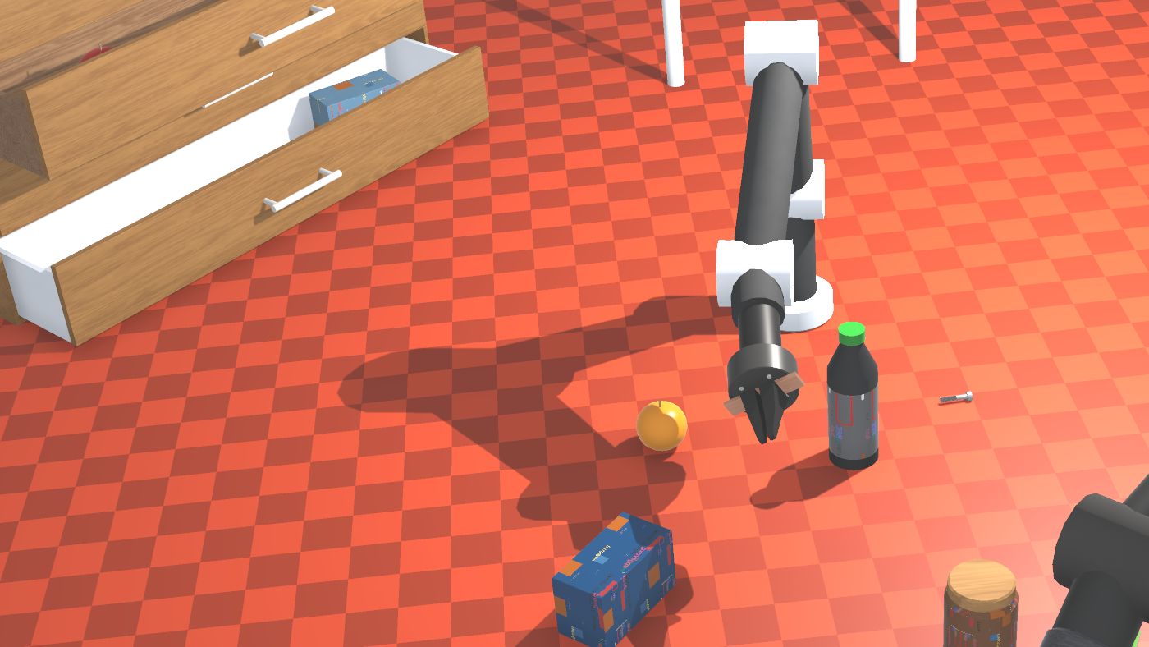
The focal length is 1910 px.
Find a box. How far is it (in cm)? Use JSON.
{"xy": [614, 581], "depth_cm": 196.5}
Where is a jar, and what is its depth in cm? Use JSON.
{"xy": [980, 606], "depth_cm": 181.7}
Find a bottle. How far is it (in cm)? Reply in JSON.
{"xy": [853, 401], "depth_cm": 215.9}
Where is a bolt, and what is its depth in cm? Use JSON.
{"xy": [965, 396], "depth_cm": 230.1}
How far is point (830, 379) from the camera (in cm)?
216.4
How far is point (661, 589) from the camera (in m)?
2.044
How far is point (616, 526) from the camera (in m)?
2.041
